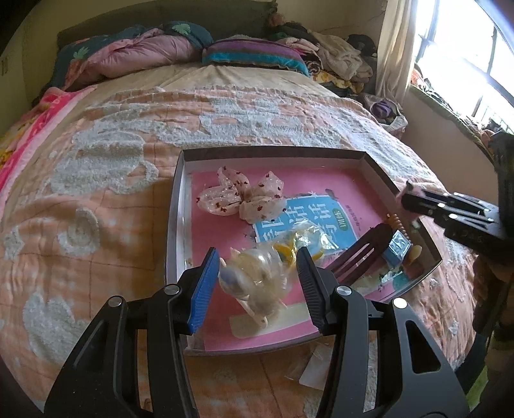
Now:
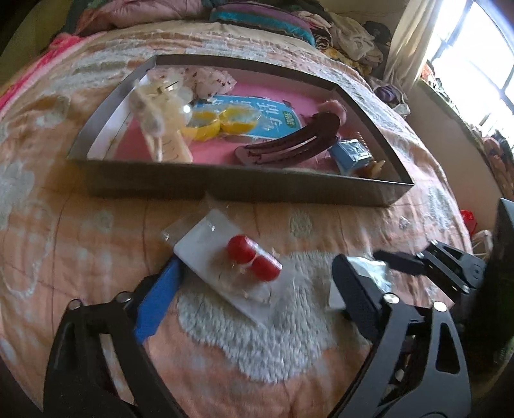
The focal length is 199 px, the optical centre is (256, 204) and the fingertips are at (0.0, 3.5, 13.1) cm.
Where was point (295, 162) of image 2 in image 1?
[358, 276]
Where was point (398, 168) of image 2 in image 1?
[431, 249]
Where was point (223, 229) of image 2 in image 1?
[328, 356]
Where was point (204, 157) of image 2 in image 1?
[294, 299]
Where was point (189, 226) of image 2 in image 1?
[304, 363]
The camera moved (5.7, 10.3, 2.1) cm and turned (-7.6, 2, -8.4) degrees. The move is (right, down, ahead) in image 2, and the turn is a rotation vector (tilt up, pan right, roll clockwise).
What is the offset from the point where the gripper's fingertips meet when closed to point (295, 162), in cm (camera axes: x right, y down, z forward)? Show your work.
Same point in image 1: (358, 276)
Lens distortion: too large to triangulate
Depth ≈ 17.2 cm
Right of the camera = (x - centre x) * depth / focal length = (295 - 256) * 17.2 / 199 = 3.4 cm
Down from the camera = (y - centre y) * depth / focal length = (162 - 204) * 17.2 / 199 = -3.6 cm
From the fingertips = (right, down, depth) - fingertips = (3.4, -3.6, 17.2) - (0.0, 3.5, 13.1) = (3.4, -7.1, 4.1) cm
Would the fingertips close on that exact spot? no
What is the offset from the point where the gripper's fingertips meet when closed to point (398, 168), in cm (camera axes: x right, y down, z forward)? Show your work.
Same point in image 1: (431, 249)
Lens distortion: too large to triangulate
Depth ≈ 17.9 cm
Right of the camera ≈ 15.9 cm
Down from the camera ≈ -4.0 cm
From the fingertips = (right, down, depth) - fingertips = (15.9, -4.0, 17.9) - (0.0, 3.5, 13.1) = (15.9, -7.5, 4.8) cm
Would the fingertips close on that exact spot? no
